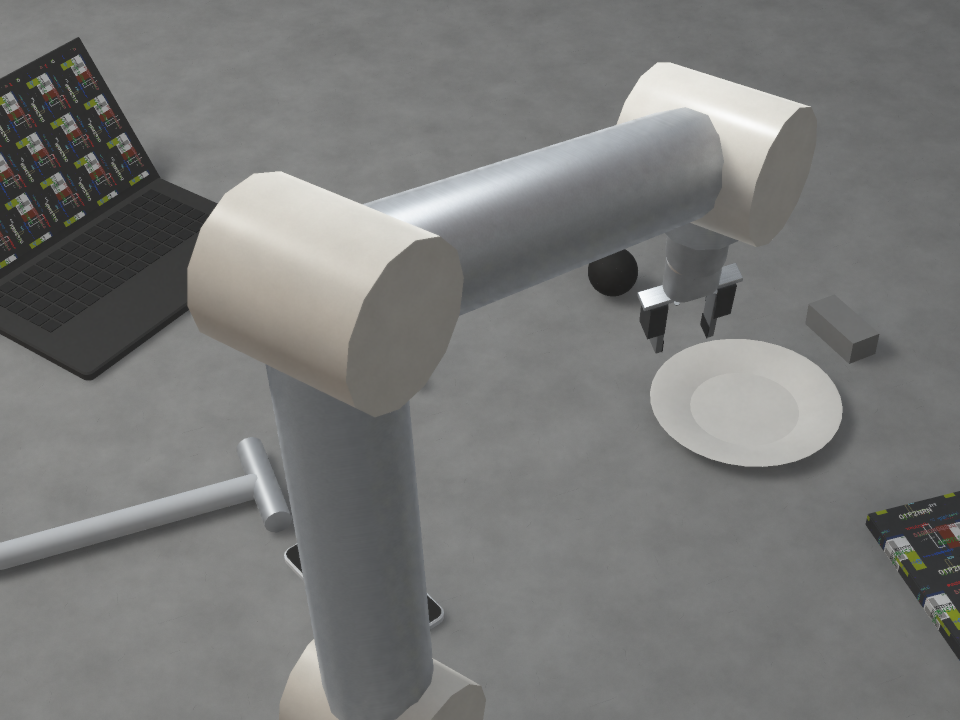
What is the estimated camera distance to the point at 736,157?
1013mm

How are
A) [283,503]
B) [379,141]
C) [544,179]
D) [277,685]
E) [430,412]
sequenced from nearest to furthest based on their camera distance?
[544,179]
[277,685]
[283,503]
[430,412]
[379,141]

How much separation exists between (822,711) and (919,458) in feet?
1.103

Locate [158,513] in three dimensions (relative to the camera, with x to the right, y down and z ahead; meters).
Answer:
(-0.305, 0.146, 1.395)

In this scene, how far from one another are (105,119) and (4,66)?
384 mm

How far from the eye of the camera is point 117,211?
5.883 ft

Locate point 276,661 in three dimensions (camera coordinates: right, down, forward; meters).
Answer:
(-0.178, 0.264, 1.287)

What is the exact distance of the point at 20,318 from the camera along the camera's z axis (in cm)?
163.9

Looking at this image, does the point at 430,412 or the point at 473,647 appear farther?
the point at 430,412

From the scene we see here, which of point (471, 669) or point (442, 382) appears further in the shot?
point (442, 382)

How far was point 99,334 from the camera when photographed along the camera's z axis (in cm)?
161.5

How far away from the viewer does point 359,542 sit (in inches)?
35.81

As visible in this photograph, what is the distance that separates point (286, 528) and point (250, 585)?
2.97 inches

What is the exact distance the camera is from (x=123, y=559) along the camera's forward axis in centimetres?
138.0

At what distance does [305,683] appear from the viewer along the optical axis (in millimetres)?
1069

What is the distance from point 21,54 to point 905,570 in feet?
4.770

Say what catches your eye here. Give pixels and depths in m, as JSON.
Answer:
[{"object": "plate", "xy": [746, 402], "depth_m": 1.526}, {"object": "block", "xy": [842, 329], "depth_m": 1.575}]

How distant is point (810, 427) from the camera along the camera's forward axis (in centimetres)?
148.7
